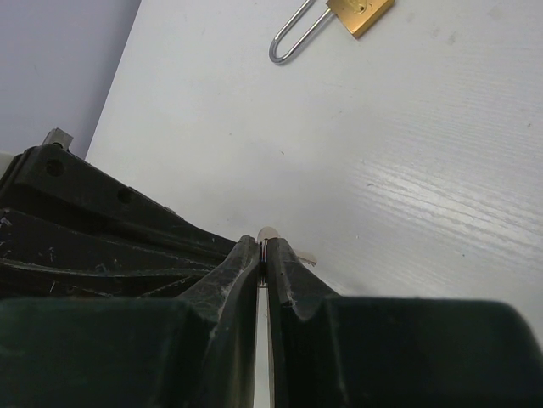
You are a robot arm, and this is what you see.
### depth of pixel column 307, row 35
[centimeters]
36.2 centimeters

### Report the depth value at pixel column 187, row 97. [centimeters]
49.4 centimeters

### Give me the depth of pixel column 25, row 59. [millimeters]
597 millimeters

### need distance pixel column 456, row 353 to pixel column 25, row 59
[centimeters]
77.8 centimeters

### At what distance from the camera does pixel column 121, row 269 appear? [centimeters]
15.5 centimeters

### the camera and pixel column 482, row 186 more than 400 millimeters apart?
nope

